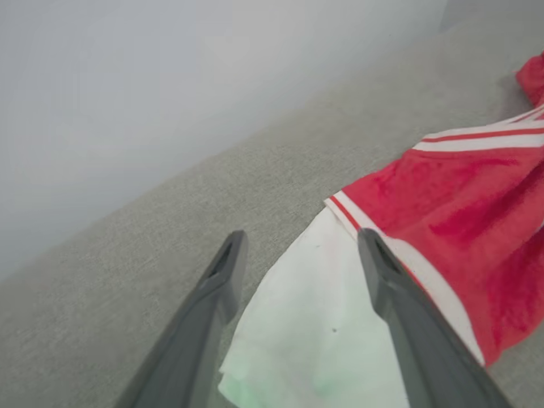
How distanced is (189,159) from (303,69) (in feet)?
0.705

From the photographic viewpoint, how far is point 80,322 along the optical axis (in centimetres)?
21.1

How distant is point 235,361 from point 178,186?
0.172 m

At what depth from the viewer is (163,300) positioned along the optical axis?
0.208 meters

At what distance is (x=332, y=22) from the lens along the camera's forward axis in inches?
14.83

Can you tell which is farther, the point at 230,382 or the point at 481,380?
the point at 230,382

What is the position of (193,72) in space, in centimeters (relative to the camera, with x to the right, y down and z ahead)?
(-9.4, -15.8, 33.8)

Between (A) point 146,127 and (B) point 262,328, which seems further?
(A) point 146,127

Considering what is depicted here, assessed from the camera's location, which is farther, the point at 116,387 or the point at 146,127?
the point at 146,127

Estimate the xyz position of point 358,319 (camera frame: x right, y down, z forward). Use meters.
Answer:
(0.054, 0.072, 0.169)

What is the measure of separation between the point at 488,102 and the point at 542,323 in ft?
0.778

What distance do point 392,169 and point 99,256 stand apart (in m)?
0.262

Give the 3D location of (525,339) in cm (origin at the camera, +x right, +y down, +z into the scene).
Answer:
(14.9, 8.1, 14.6)

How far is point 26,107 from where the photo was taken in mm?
286

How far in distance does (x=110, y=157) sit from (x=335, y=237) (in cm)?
30.2

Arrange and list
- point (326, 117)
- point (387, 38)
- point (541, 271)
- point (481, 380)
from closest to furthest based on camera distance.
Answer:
point (481, 380)
point (541, 271)
point (326, 117)
point (387, 38)

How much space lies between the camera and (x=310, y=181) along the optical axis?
25.1cm

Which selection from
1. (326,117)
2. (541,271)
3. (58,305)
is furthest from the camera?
(326,117)

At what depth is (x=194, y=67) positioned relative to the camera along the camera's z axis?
0.334 meters

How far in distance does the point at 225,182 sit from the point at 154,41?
17.4 centimetres

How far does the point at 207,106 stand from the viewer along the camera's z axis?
0.375 meters

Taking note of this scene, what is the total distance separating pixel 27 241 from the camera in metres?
0.377

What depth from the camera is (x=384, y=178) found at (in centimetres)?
23.3
